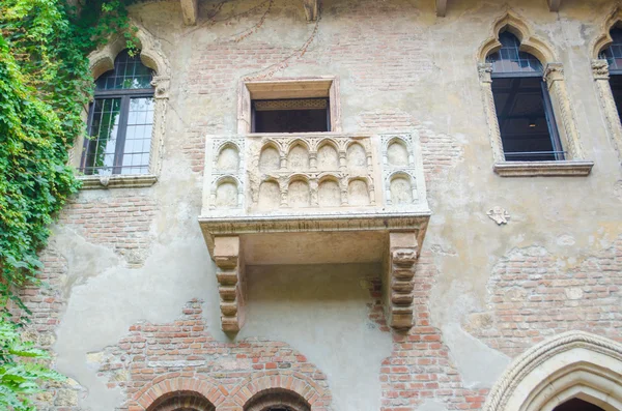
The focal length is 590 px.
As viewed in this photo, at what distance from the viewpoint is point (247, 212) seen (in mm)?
5887

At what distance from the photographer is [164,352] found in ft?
20.7

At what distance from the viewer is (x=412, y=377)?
20.1 feet

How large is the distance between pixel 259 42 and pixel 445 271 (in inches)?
160

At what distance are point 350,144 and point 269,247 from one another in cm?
141

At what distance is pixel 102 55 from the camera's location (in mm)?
8133

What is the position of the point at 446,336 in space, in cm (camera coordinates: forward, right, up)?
(636, 145, -141)

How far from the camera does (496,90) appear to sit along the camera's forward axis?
369 inches

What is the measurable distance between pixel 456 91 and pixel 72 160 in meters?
5.02

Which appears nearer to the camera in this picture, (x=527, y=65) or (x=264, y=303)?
(x=264, y=303)

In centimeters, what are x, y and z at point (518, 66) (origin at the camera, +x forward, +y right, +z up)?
(821, 288, 193)

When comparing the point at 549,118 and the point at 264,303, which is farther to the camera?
the point at 549,118

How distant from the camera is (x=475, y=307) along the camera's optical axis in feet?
21.3

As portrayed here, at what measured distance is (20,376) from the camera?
4633 mm

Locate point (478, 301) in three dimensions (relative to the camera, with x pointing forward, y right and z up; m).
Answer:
(6.53, 1.85, -1.06)

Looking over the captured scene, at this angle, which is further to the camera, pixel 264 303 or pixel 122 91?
pixel 122 91

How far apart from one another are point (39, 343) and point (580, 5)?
8241 millimetres

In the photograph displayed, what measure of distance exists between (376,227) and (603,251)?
284 cm

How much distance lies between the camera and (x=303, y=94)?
8.07 metres

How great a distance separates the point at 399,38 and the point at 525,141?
4.40 m

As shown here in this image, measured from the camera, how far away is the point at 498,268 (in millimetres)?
6684
